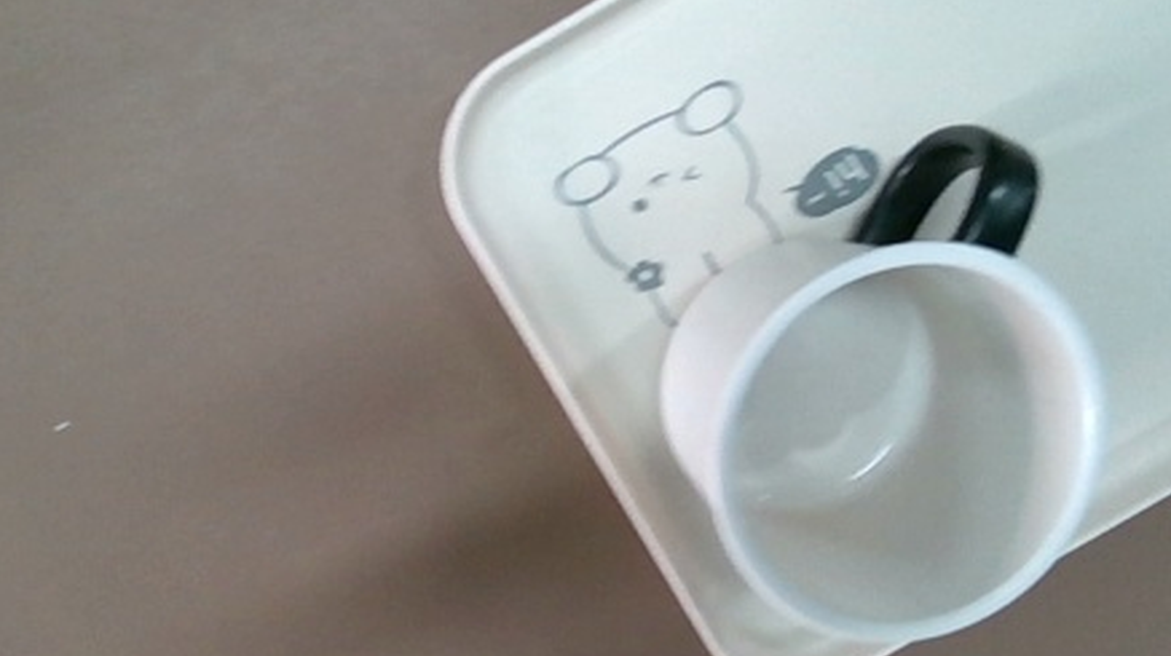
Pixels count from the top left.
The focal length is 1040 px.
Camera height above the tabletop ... 12.1 in
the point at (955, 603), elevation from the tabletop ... 3.3 in
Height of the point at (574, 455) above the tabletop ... 0.0 in
